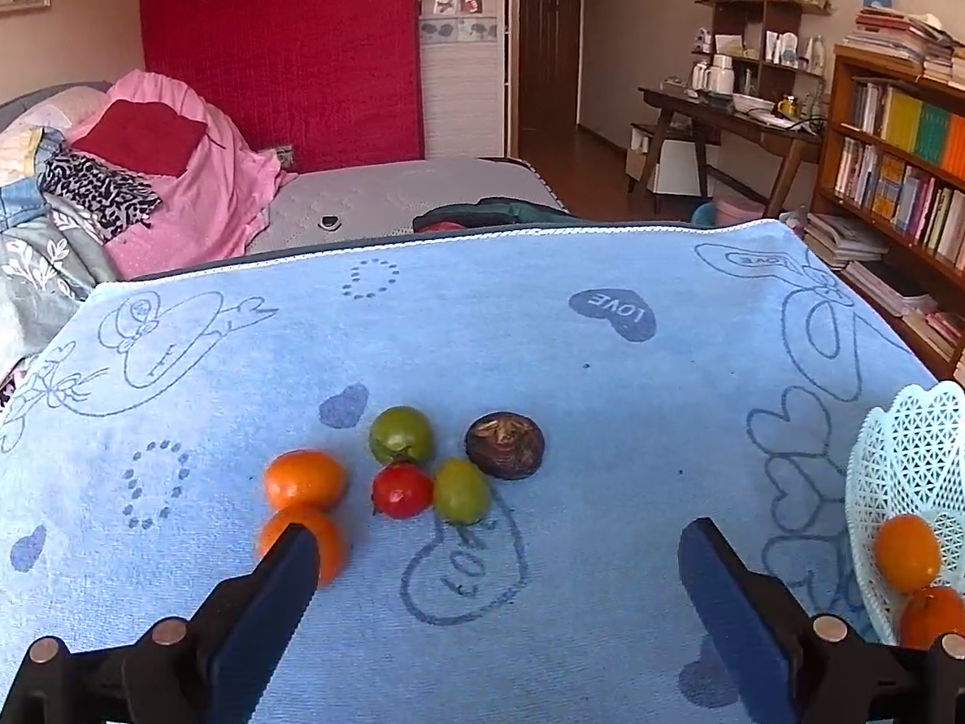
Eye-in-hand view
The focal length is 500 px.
Ignore everything else; how wide is the small red tomato @ (402,489)?
3.0 centimeters

check: width of the dark round fruit @ (506,444) < 2 centimeters? True or false?
false

whats closer to the camera the blue towel @ (506,713) or the large orange @ (298,477)
the blue towel

